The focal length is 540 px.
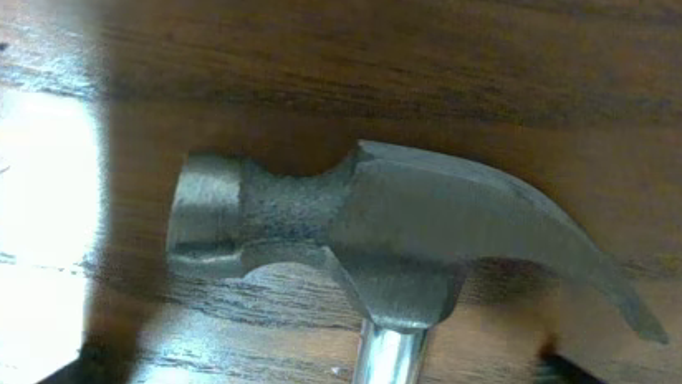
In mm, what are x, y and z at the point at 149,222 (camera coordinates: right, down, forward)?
(-29, 5, 80)

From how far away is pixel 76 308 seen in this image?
0.087m

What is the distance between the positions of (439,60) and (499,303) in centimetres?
4.2

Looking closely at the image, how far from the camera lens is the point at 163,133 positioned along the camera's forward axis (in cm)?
7.4

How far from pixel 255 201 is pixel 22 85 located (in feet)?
0.119

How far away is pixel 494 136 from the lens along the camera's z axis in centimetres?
7.6

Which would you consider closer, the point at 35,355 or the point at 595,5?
the point at 595,5

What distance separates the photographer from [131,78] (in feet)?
0.230

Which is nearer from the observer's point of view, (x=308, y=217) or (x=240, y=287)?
(x=308, y=217)

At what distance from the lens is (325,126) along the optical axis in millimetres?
74

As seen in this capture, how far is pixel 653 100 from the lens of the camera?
74 millimetres

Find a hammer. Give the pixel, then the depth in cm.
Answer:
[371, 240], 6.6 cm

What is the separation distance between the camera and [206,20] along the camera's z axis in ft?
0.220

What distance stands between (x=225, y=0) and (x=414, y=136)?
3.1 centimetres

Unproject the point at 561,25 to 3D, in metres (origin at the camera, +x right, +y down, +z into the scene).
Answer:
(0.028, -0.021, 0.069)

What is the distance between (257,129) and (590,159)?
47mm

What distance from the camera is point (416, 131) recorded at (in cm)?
7.5
